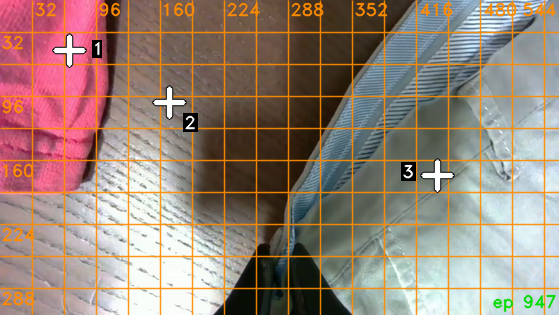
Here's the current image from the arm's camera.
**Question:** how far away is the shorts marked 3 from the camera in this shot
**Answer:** 119 millimetres.

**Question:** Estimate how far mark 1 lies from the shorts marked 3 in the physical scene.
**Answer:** 138 millimetres.

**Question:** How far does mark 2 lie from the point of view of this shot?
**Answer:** 102 millimetres.

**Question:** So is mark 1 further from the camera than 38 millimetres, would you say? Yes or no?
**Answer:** Yes.

